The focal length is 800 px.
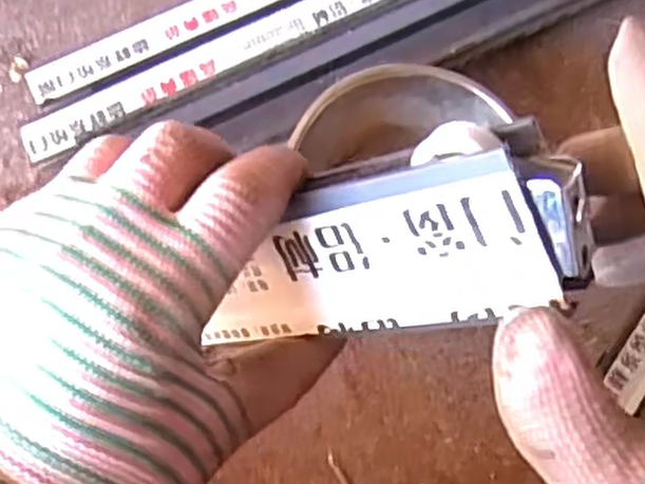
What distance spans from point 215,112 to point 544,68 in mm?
349

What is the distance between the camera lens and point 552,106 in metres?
0.826

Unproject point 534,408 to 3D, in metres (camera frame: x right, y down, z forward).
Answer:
(0.054, 0.042, 0.200)

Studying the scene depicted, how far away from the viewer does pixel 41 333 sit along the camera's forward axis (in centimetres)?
22.4

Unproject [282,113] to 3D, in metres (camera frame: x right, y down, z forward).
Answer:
(-0.036, -0.123, 0.758)

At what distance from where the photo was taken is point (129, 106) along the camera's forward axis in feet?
2.669

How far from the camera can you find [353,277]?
25.4 centimetres

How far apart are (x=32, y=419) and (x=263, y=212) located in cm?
8.3

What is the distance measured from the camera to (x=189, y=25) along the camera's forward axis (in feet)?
2.726

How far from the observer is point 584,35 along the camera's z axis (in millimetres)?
833

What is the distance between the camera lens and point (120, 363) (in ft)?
0.718

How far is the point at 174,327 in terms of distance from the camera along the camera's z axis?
22.4cm

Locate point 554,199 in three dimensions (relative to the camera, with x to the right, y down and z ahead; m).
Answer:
(0.060, -0.011, 0.202)

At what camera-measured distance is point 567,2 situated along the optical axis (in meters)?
0.798
